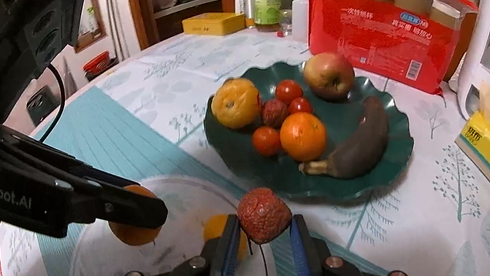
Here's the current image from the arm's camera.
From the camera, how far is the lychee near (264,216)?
roughly 0.113m
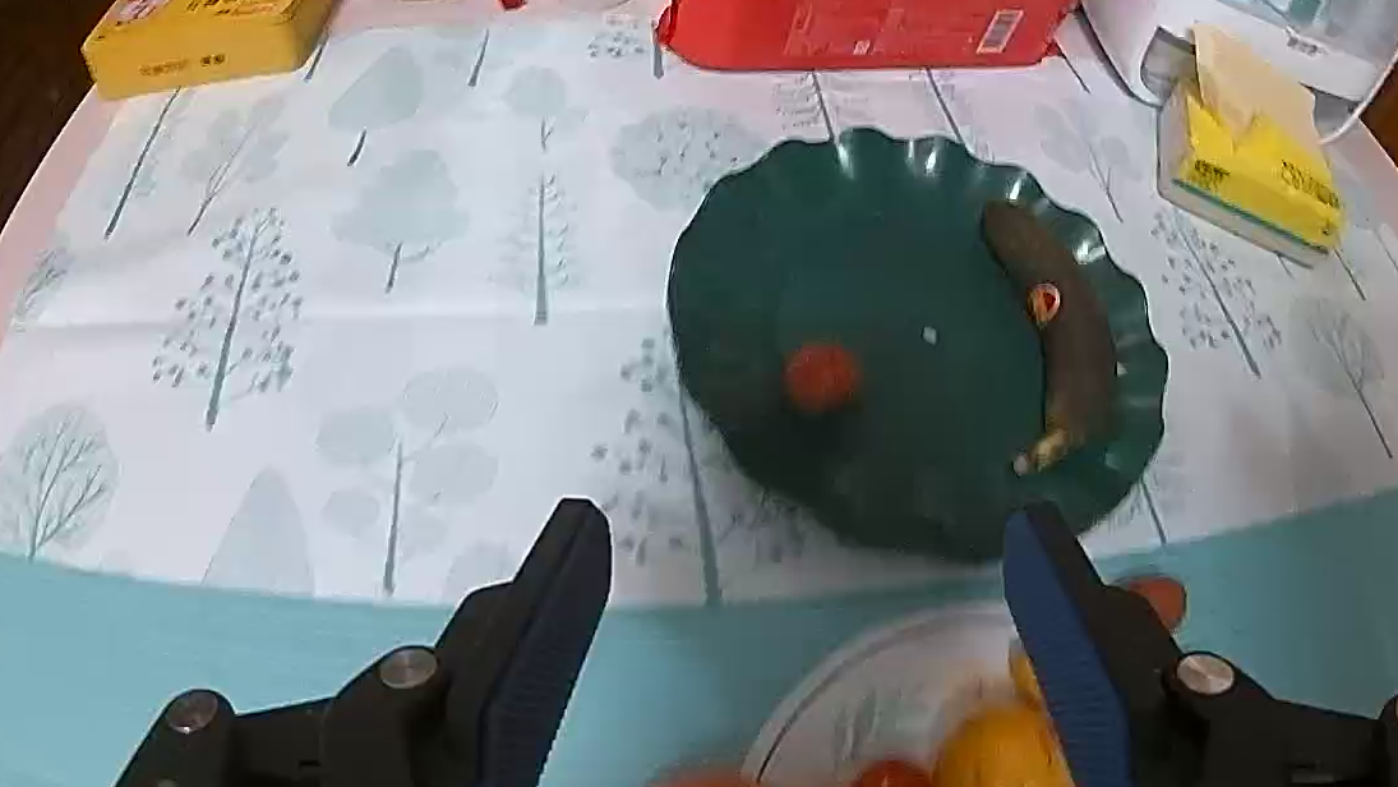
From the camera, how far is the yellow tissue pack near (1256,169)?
roughly 0.447m
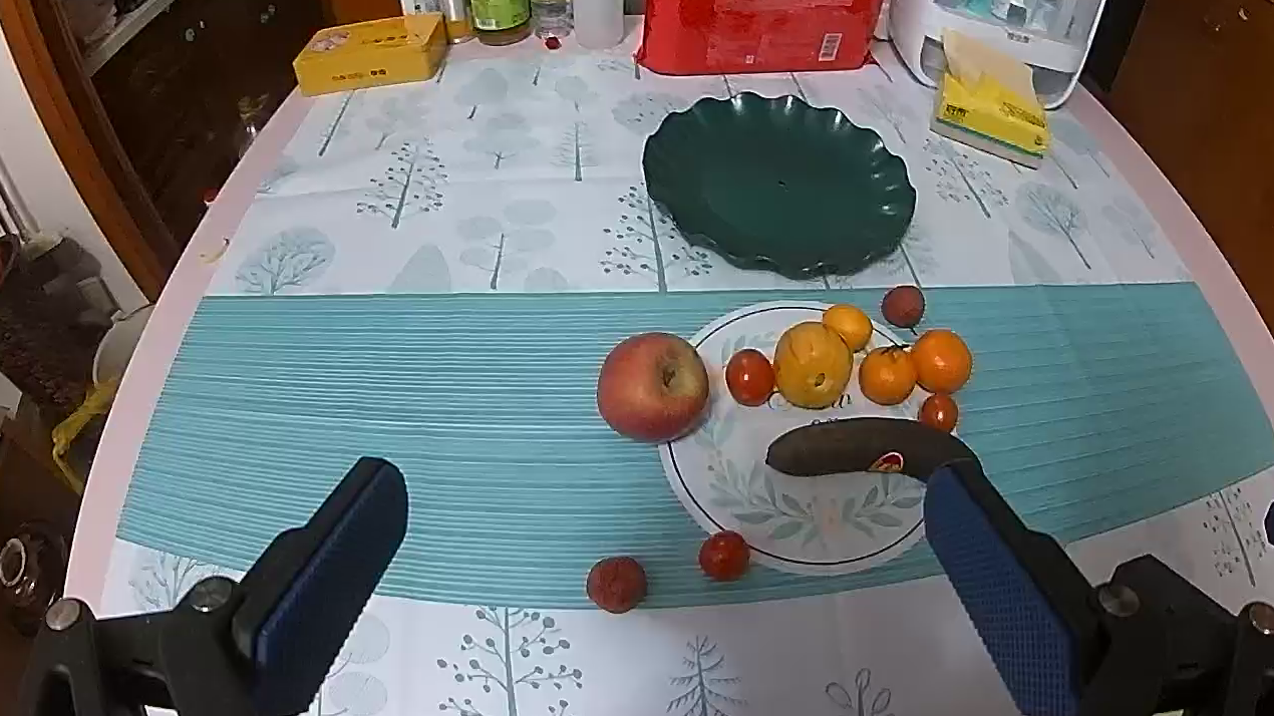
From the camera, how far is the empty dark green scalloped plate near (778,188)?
roughly 0.542m
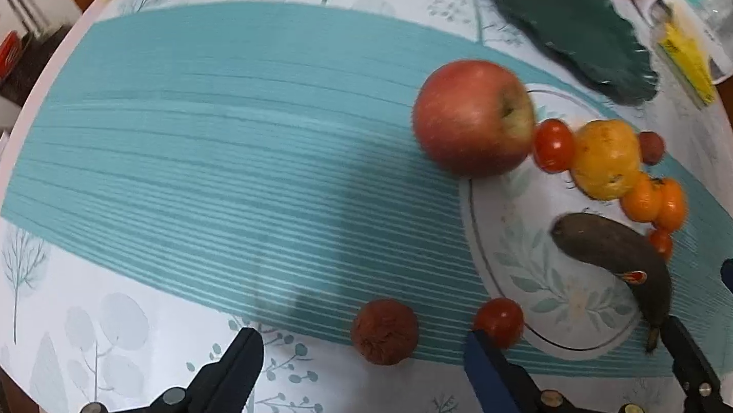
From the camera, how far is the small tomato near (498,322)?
roughly 0.145m
